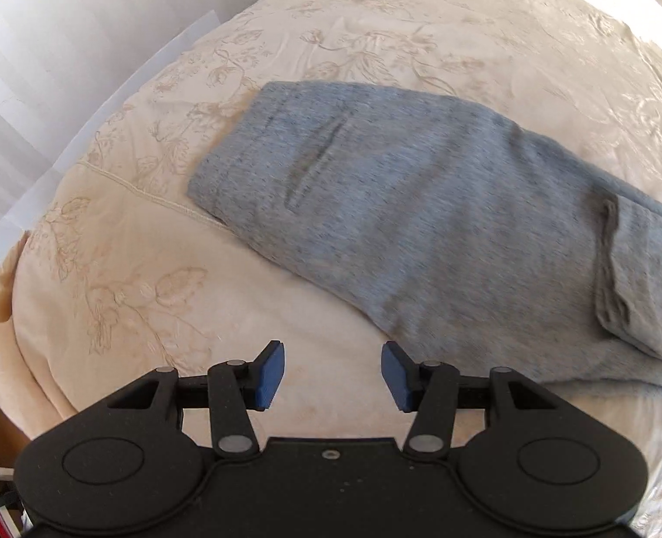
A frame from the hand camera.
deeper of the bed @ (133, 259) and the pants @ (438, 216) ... bed
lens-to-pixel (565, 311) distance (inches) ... 7.7
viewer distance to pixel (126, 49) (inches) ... 30.6
